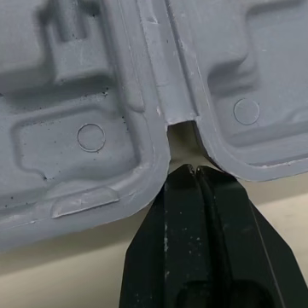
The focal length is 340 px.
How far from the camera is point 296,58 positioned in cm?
9.7

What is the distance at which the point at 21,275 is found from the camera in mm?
95

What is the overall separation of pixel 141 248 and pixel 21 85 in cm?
5.3

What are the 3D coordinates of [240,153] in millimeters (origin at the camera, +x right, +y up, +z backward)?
(22, 0, -85)

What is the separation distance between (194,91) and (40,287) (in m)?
0.069

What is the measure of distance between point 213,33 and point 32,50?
0.156ft

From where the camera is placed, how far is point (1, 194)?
0.291 feet

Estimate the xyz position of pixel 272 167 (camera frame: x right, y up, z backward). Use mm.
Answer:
(30, -3, -83)

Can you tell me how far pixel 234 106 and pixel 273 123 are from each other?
13 mm

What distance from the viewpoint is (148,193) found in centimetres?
7.5

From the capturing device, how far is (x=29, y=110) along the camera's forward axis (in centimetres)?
8.9

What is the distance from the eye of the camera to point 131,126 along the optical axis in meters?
0.081

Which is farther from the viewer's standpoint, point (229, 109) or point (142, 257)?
point (229, 109)

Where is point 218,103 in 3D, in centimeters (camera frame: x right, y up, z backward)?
(1.8, 1.4, -9.1)

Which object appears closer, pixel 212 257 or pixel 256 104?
pixel 212 257

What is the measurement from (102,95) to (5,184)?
3.4 cm

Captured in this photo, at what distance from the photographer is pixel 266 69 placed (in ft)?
0.313

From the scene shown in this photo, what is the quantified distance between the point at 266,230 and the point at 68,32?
67mm

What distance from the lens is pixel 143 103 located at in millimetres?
78

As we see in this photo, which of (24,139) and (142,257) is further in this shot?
(24,139)

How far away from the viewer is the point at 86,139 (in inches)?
3.46
